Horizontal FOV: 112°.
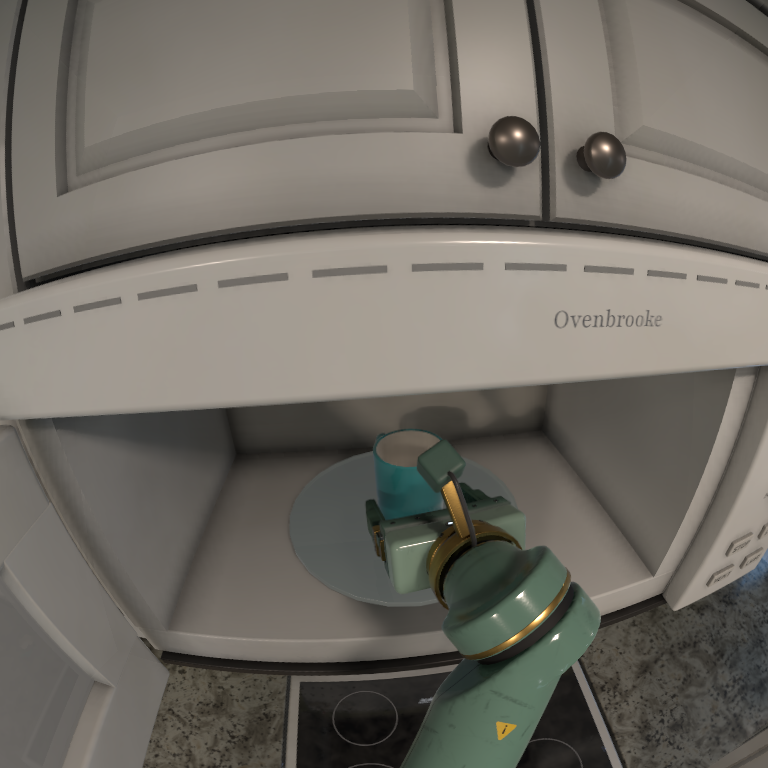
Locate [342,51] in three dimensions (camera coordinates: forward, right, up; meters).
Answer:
(0.171, -0.024, 0.193)

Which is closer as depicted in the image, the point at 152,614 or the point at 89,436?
the point at 89,436

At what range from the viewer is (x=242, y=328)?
0.16 metres

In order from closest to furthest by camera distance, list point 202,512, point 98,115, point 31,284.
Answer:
1. point 98,115
2. point 31,284
3. point 202,512

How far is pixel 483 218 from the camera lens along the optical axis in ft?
0.77

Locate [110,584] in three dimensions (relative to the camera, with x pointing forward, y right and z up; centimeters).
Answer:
(26.5, -24.9, -18.2)

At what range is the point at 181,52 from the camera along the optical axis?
0.16 m

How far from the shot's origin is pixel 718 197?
212mm

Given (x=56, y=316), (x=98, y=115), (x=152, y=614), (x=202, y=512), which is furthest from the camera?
(x=202, y=512)

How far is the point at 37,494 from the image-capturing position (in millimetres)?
184

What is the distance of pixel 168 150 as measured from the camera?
0.630 feet

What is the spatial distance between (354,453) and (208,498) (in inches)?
9.07

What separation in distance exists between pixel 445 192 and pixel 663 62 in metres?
0.22

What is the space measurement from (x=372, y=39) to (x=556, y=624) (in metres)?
0.34

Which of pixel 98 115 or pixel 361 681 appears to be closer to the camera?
pixel 98 115

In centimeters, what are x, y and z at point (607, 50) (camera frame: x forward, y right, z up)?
(17.7, 16.0, 23.8)

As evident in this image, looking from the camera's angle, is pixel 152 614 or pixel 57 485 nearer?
pixel 57 485

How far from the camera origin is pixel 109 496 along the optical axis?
0.845 feet

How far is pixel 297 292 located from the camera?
154 mm

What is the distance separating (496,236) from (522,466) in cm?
45.5

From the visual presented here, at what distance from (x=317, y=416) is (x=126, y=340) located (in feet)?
1.43

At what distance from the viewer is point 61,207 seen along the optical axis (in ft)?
0.61

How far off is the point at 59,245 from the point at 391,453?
0.39 metres
